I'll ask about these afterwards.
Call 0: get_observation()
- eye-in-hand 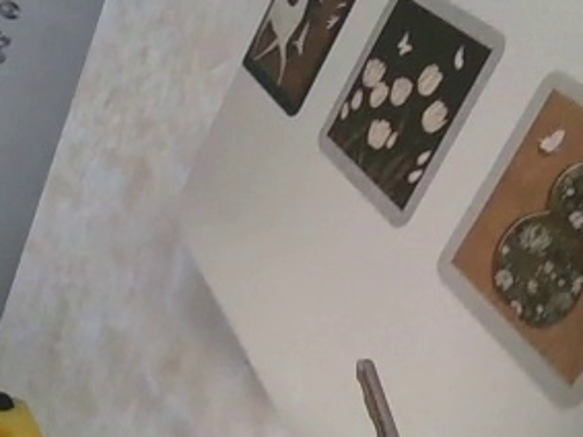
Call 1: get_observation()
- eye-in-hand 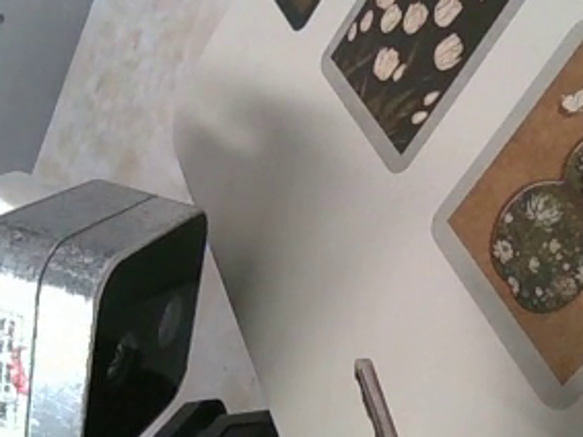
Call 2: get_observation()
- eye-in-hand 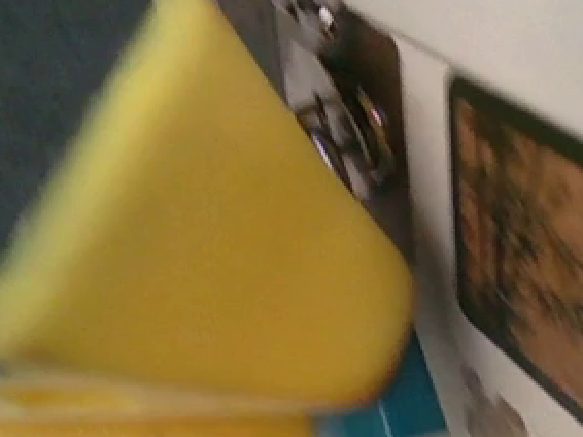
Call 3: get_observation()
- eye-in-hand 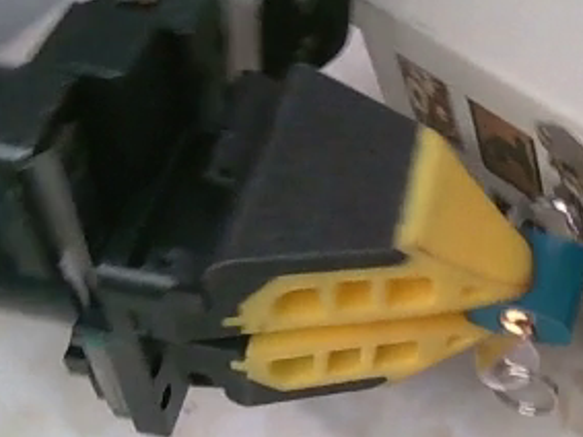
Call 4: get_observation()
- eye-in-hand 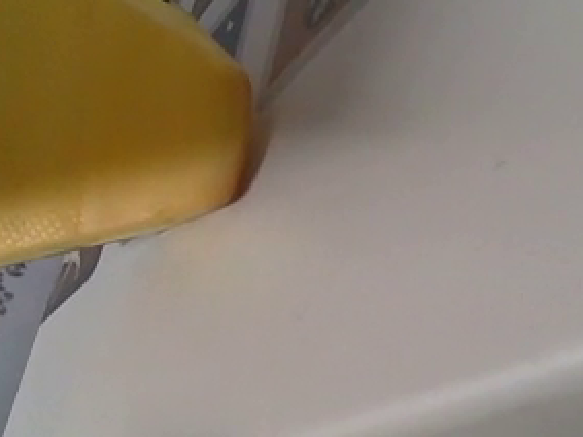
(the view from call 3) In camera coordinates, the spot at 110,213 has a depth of 16.9 centimeters.
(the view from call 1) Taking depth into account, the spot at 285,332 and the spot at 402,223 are 3.3 centimeters apart.
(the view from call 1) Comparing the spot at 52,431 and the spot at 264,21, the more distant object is the spot at 264,21.
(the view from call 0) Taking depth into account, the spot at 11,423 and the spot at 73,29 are 52.1 centimeters apart.
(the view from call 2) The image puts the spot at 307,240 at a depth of 7.3 centimeters.
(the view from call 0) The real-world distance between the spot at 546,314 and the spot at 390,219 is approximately 4.2 centimeters.
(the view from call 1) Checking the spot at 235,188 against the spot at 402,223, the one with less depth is the spot at 402,223.
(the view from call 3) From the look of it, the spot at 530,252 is 18.0 centimeters from the camera.
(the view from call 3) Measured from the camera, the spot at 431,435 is 24.8 centimeters away.
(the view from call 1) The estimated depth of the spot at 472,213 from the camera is 11.8 centimeters.
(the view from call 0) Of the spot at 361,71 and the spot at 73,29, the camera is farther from the spot at 73,29.
